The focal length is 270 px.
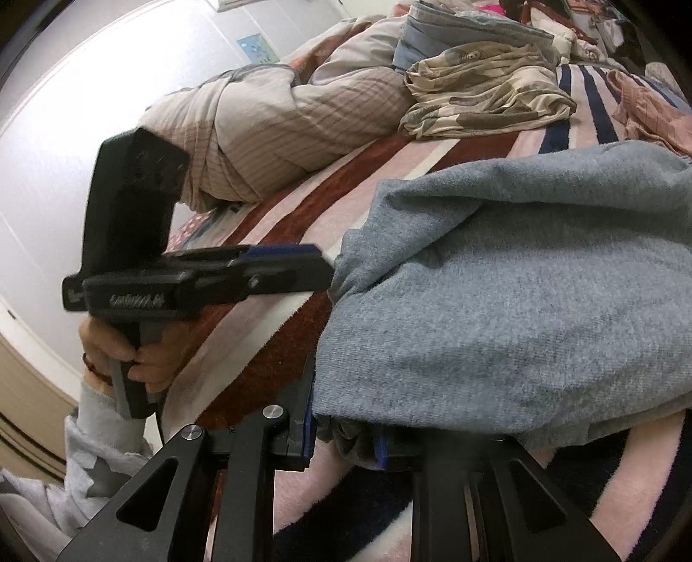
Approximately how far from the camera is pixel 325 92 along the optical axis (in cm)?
30.9

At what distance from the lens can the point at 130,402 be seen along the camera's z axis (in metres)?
0.143

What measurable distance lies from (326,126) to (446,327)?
1.144 feet

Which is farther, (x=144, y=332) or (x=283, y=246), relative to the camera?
(x=283, y=246)

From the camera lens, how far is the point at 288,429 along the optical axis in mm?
76

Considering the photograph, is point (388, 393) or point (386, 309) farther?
point (386, 309)

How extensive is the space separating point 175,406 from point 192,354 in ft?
0.180

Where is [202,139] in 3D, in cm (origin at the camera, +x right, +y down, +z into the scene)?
(-22.5, -25.5, 34.0)

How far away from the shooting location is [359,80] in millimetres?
327

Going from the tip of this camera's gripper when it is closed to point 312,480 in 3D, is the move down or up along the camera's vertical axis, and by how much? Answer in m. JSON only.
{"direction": "down", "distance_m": 0.048}

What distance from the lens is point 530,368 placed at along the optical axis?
0.060 m

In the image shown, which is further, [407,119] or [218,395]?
[407,119]

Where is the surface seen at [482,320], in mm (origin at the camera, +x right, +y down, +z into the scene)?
(46, 8, 77)

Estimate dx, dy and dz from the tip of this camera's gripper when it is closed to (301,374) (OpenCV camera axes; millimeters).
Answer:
(-23, 9, 19)

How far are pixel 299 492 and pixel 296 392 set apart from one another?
0.187 feet

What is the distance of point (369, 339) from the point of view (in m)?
0.089

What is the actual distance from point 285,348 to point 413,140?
0.322 meters

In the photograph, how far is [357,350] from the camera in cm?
8.8

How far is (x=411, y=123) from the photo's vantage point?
295 millimetres

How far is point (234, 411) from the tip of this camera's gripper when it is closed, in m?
0.083

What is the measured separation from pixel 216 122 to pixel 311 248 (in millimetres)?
338

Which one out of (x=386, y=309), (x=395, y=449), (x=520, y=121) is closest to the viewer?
(x=395, y=449)

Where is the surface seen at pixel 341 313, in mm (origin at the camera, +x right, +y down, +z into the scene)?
(1, 8, 108)

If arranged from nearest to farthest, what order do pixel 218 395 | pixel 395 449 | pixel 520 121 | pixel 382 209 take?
pixel 395 449
pixel 382 209
pixel 218 395
pixel 520 121

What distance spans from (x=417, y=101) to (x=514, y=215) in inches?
14.87

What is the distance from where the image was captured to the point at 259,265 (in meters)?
0.120

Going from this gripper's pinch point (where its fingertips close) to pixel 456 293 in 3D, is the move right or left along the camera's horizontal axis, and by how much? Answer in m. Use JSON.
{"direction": "right", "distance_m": 0.043}
